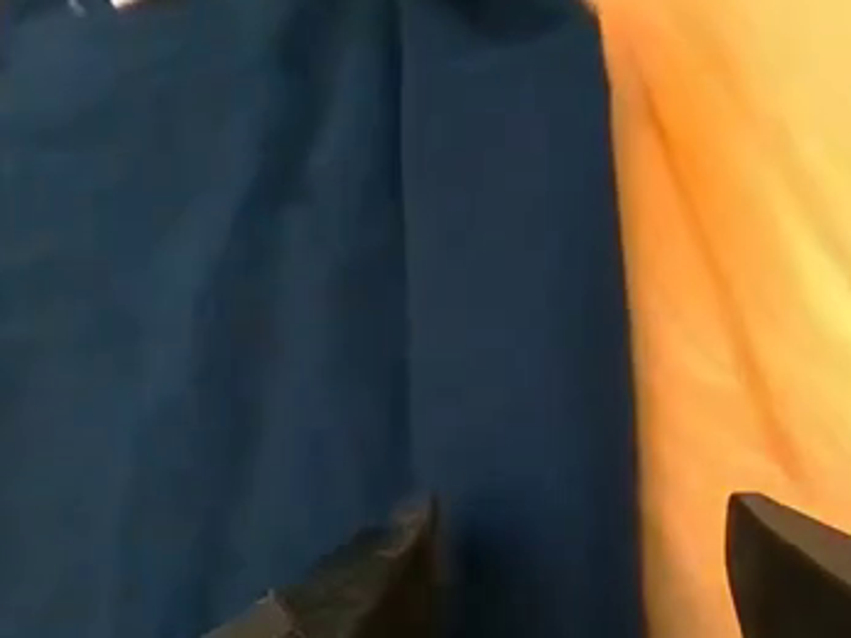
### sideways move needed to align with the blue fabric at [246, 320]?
0.066m left

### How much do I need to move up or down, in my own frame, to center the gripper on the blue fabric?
0.015m up

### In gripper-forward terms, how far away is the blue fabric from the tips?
0.067m

